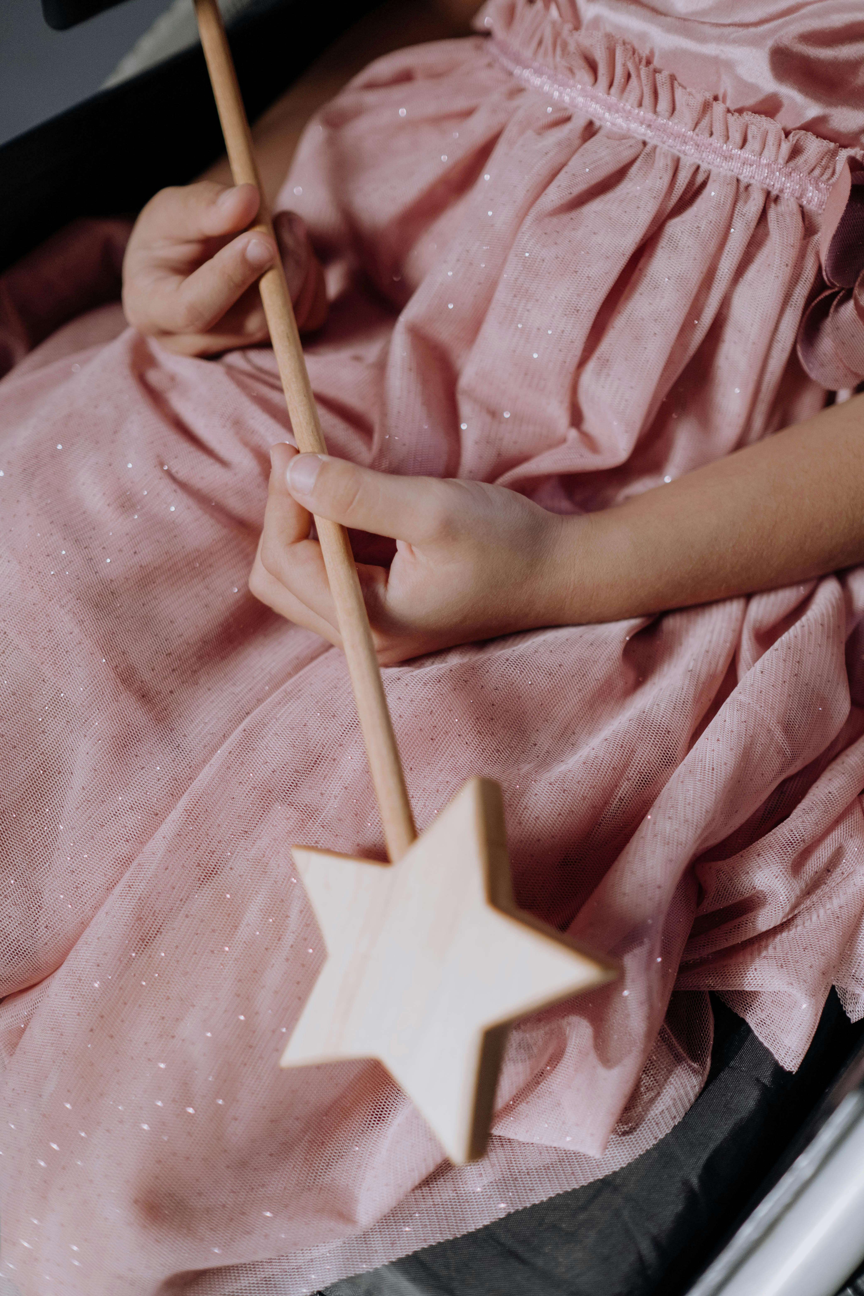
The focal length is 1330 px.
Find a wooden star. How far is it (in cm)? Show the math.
Pixel: (433, 966)
Edge pixels: (448, 1155), (472, 779)
Size in pixels = sqrt((472 - 448)^2 + (1155 - 779)^2) = 377 px
Physical size: about 9.0 cm
Distance = focal length * physical size / size in pixels = 1330 * 9.0 / 377 = 31.8 cm
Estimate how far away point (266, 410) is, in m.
0.457
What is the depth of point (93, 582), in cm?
41.9
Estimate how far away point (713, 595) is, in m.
0.440
